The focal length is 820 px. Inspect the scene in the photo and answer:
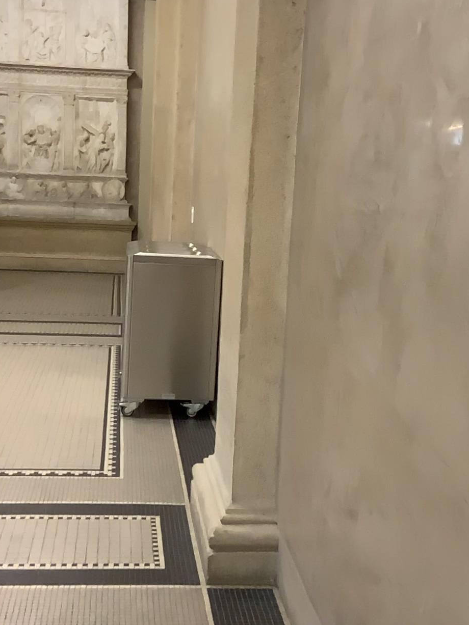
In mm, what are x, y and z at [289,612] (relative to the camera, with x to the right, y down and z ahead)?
(187, 1020, 2830)

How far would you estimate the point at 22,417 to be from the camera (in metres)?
4.68

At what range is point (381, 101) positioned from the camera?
6.58ft

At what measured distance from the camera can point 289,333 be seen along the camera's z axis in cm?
306

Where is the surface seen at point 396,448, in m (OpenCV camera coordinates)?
(0.36, 0.30, 1.86)

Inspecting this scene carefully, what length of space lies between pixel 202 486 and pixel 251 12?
1.90m

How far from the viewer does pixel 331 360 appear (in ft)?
7.88

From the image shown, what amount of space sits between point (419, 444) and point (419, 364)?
0.54 feet

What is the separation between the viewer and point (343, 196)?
7.62 ft

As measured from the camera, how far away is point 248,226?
9.81 ft

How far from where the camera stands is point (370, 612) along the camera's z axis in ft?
6.57

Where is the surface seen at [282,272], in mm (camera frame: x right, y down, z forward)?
(176, -147, 3019)

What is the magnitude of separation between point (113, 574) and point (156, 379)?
6.44ft

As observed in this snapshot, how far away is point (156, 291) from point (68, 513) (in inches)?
64.5

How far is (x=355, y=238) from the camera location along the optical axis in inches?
87.2

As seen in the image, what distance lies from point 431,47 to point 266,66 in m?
1.25

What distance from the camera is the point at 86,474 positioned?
4015 millimetres
